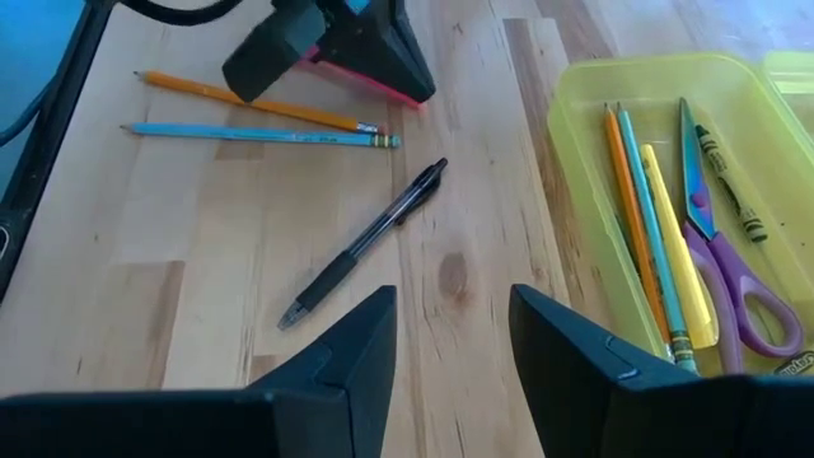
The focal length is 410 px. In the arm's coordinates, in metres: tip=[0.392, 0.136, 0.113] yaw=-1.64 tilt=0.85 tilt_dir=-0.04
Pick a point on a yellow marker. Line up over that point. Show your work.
Yellow marker: pixel (702, 319)
Going straight down, the gripper lands at: (441, 375)
Gap right in the image ≈ 0.133 m
Gap up in the image ≈ 0.024 m
Image right, in the arm's axes = (cos(yaw), sin(yaw)) = (cos(-1.64), sin(-1.64)) = (-0.069, -0.998)
Image up, in the arm's axes = (-sin(yaw), cos(yaw)) = (0.998, -0.069)
Move = gap right * image right + gap up * image up = 0.133 * (-0.069, -0.998) + 0.024 * (0.998, -0.069) = (0.015, -0.134) m
Goal = tip + move = (0.392, 0.136) + (0.015, -0.134) = (0.407, 0.002) m
Distance to move = sqrt(0.015^2 + (-0.134)^2) = 0.135 m
Lined up already (within 0.02 m)? 0.135 >= 0.02, so no
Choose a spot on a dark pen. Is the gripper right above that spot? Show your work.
Dark pen: pixel (422, 188)
Going straight down, the gripper lands at: (441, 375)
Gap right in the image ≈ -0.009 m
Gap up in the image ≈ 0.111 m
Image right, in the arm's axes = (cos(yaw), sin(yaw)) = (cos(-1.64), sin(-1.64)) = (-0.069, -0.998)
Image up, in the arm's axes = (-sin(yaw), cos(yaw)) = (0.998, -0.069)
Move = gap right * image right + gap up * image up = -0.009 * (-0.069, -0.998) + 0.111 * (0.998, -0.069) = (0.111, 0.001) m
Goal = tip + move = (0.392, 0.136) + (0.111, 0.001) = (0.503, 0.137) m
Distance to move = sqrt(0.111^2 + 0.001^2) = 0.111 m
Lined up (within 0.02 m)? 0.111 >= 0.02, so no
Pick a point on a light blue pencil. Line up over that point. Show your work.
Light blue pencil: pixel (193, 131)
Going straight down, the gripper lands at: (441, 375)
Gap right in the image ≈ -0.162 m
Gap up in the image ≈ 0.152 m
Image right, in the arm's axes = (cos(yaw), sin(yaw)) = (cos(-1.64), sin(-1.64)) = (-0.069, -0.998)
Image up, in the arm's axes = (-sin(yaw), cos(yaw)) = (0.998, -0.069)
Move = gap right * image right + gap up * image up = -0.162 * (-0.069, -0.998) + 0.152 * (0.998, -0.069) = (0.163, 0.151) m
Goal = tip + move = (0.392, 0.136) + (0.163, 0.151) = (0.555, 0.287) m
Distance to move = sqrt(0.163^2 + 0.151^2) = 0.222 m
Lined up already (within 0.02 m)? 0.222 >= 0.02, so no
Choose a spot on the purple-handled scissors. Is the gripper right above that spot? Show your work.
Purple-handled scissors: pixel (733, 281)
Going straight down, the gripper lands at: (441, 375)
Gap right in the image ≈ 0.165 m
Gap up in the image ≈ 0.050 m
Image right, in the arm's axes = (cos(yaw), sin(yaw)) = (cos(-1.64), sin(-1.64)) = (-0.069, -0.998)
Image up, in the arm's axes = (-sin(yaw), cos(yaw)) = (0.998, -0.069)
Move = gap right * image right + gap up * image up = 0.165 * (-0.069, -0.998) + 0.050 * (0.998, -0.069) = (0.039, -0.168) m
Goal = tip + move = (0.392, 0.136) + (0.039, -0.168) = (0.431, -0.032) m
Distance to move = sqrt(0.039^2 + (-0.168)^2) = 0.172 m
Lined up (within 0.02 m)? 0.172 >= 0.02, so no
